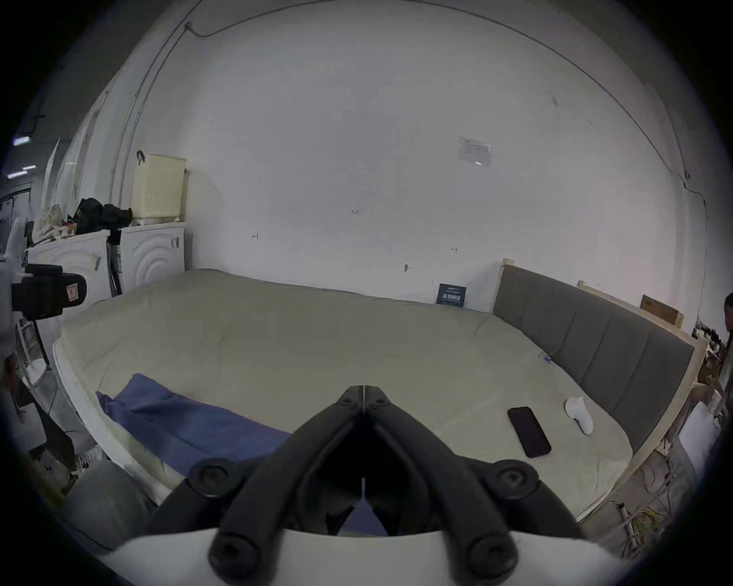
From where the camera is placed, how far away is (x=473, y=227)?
1162 mm

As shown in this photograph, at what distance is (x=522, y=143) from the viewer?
3.176ft

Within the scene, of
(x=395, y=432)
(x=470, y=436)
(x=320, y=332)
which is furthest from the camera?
(x=320, y=332)

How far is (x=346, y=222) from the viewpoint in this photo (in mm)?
1211

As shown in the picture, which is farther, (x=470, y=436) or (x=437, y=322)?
(x=437, y=322)

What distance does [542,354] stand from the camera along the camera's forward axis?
618 mm

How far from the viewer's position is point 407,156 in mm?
1085

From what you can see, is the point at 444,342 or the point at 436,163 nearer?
the point at 444,342

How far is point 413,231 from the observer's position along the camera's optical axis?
119.9 centimetres

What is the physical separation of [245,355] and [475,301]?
1.27 metres

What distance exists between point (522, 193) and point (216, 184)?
2086mm

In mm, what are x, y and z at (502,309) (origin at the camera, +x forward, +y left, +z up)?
(1053, -756, -88)

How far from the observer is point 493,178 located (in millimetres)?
1068

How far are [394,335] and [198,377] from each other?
24.69 inches

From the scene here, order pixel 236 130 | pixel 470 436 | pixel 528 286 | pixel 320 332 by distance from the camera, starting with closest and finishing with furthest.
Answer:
1. pixel 470 436
2. pixel 320 332
3. pixel 528 286
4. pixel 236 130

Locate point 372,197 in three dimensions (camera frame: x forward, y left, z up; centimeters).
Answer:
(116.5, -3.2, 54.7)

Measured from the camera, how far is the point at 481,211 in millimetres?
1132

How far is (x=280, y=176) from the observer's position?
1.16 metres

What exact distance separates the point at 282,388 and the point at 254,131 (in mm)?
1566

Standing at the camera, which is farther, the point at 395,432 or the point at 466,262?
the point at 466,262

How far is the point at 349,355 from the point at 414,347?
0.742 feet

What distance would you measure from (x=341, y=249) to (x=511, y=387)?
1082mm

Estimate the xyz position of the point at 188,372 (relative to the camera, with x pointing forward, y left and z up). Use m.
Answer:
(0.385, 0.432, -0.190)
